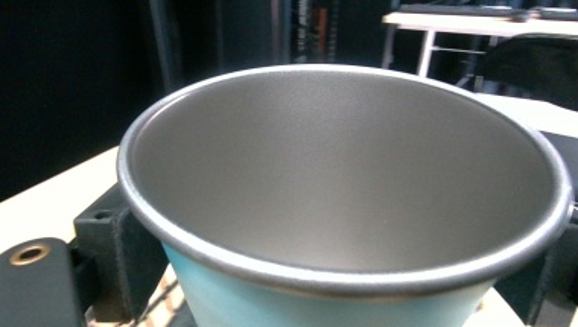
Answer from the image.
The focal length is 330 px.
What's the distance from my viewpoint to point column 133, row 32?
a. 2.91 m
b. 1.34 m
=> b
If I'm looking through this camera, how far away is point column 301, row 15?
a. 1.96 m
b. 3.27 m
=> a
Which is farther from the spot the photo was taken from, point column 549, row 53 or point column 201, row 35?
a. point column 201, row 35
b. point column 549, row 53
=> a
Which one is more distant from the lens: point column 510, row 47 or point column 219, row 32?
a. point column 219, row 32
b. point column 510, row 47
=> a
